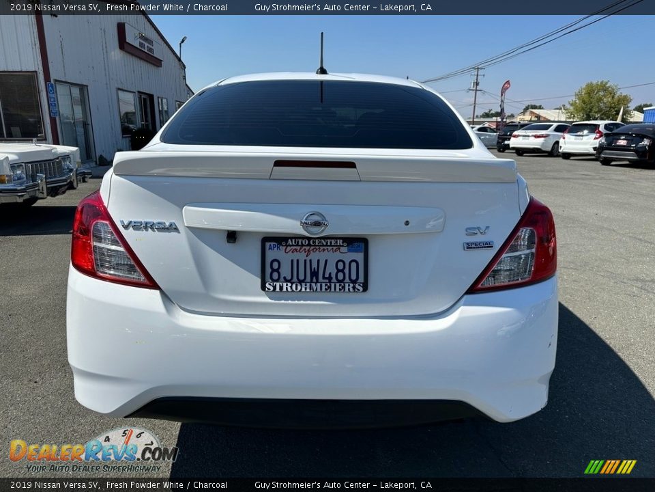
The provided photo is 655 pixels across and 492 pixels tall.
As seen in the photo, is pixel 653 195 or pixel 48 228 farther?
pixel 653 195

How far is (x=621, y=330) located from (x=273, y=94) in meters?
2.96

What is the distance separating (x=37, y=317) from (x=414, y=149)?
3.16m

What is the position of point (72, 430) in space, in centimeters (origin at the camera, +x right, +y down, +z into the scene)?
(-125, 90, 230)

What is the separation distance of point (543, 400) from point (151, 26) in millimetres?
22543

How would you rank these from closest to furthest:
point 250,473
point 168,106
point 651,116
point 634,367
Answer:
point 250,473 < point 634,367 < point 168,106 < point 651,116

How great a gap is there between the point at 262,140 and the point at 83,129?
14.7m

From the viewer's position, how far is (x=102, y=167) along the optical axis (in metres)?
14.8

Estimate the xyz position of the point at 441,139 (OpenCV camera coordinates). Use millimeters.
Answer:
(520, -482, 2141)

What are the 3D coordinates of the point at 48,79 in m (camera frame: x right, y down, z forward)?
(-7.22, -4.29, 12.17)

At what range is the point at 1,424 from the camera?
7.66 ft

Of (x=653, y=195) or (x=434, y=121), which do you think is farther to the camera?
(x=653, y=195)

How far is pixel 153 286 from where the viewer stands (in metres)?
1.67

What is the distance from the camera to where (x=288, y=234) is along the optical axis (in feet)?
5.35

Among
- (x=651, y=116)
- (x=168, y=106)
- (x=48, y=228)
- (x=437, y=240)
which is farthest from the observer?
(x=651, y=116)

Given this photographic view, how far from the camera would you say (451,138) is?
2.16 meters

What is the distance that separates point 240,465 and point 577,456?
1.55 metres

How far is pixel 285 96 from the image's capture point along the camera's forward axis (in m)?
2.50

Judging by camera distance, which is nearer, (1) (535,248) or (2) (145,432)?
(1) (535,248)

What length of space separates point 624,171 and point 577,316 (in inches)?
559

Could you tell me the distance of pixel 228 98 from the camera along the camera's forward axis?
251cm

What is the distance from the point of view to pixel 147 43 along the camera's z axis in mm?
19578

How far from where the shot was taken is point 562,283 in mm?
4320
